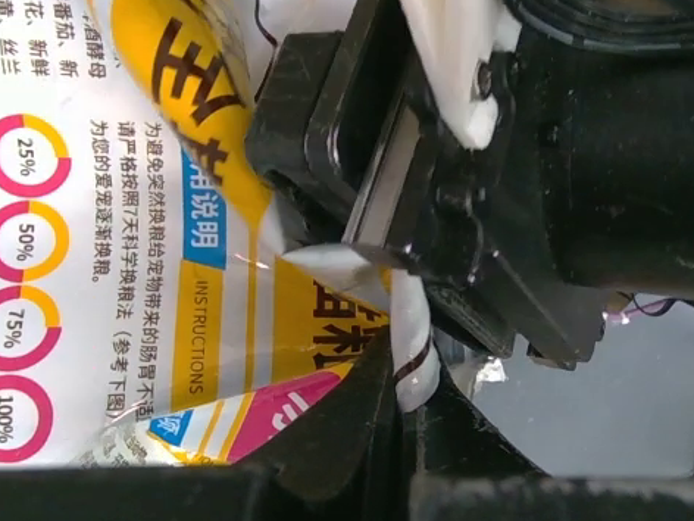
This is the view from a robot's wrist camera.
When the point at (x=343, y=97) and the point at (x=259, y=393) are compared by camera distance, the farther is the point at (x=259, y=393).
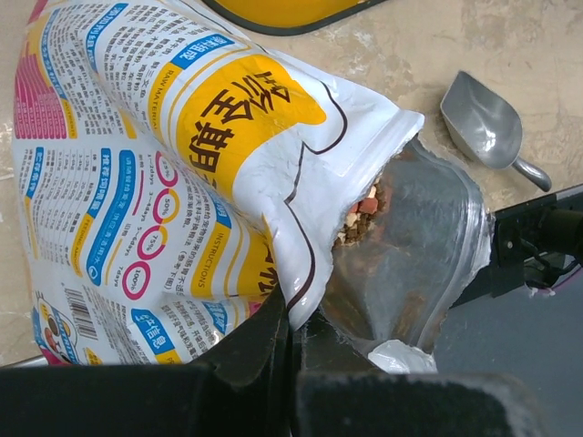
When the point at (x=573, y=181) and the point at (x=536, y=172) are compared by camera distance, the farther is the point at (x=573, y=181).
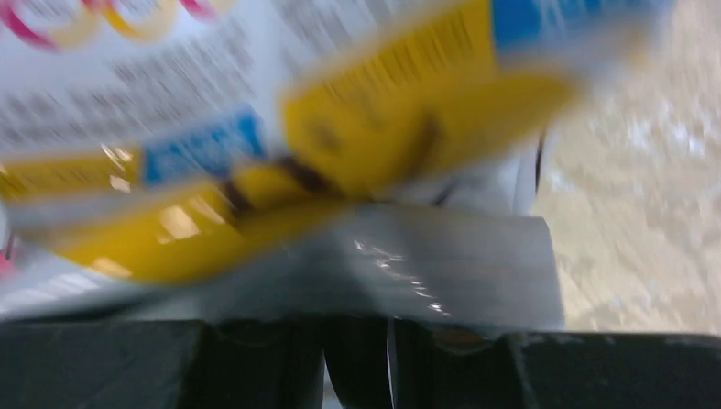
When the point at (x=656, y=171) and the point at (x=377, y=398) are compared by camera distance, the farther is the point at (x=656, y=171).
